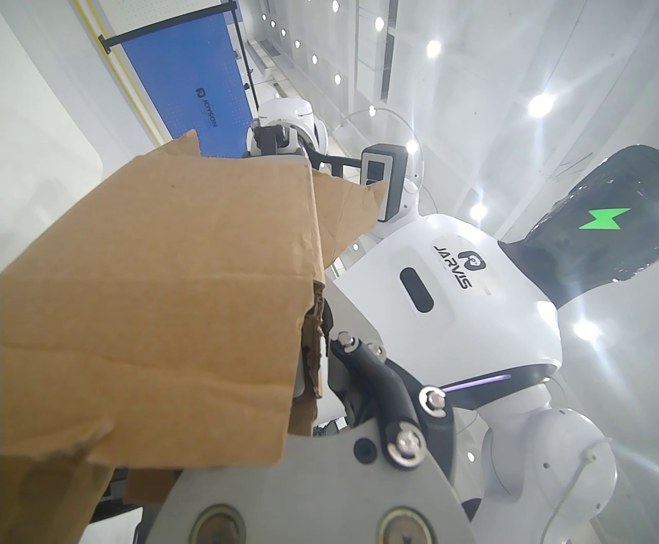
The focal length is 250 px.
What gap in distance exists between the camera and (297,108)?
30.4 cm

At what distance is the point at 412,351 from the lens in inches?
12.31

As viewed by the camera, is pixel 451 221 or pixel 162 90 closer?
pixel 451 221

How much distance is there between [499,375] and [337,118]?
724.1 centimetres

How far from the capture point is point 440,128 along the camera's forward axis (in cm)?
434.8

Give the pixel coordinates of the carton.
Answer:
(153, 308)

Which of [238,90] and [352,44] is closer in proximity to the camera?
[238,90]

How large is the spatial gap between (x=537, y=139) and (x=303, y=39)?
571.9 centimetres

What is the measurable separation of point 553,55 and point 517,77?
1.525 feet

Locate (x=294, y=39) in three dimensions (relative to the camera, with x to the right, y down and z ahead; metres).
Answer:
(-0.530, -6.003, 5.925)

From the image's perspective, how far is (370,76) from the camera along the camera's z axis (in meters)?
4.912

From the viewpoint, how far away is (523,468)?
0.848 ft

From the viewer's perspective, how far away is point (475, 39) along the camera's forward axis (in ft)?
10.643

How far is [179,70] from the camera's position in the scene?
2.200m

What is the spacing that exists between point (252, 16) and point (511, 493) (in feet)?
28.287

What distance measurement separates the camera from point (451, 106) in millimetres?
4025

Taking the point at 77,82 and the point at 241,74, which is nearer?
the point at 77,82

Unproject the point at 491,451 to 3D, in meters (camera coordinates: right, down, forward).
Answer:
(0.242, 0.239, 0.317)
